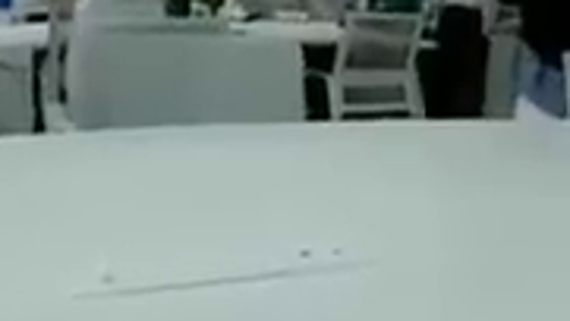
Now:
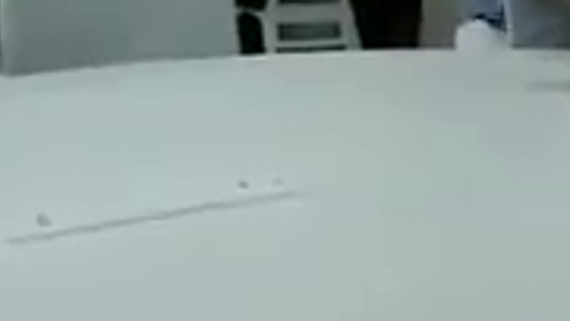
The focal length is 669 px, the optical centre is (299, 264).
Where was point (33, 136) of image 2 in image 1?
[100, 192]
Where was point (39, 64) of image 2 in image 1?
[107, 120]
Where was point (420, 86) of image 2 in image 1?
[482, 158]
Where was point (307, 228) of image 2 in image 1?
[365, 299]
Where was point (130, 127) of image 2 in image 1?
[196, 189]
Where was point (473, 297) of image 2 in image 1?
out of view
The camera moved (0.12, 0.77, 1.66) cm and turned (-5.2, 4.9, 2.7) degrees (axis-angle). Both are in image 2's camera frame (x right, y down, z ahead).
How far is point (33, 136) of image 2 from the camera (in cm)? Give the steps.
In image 1: (100, 192)
Lens distortion: too large to triangulate
Depth by eye ≈ 86.5 cm
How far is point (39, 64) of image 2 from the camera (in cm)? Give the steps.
In image 1: (107, 120)
Lens distortion: too large to triangulate
Depth by eye ≈ 123.5 cm
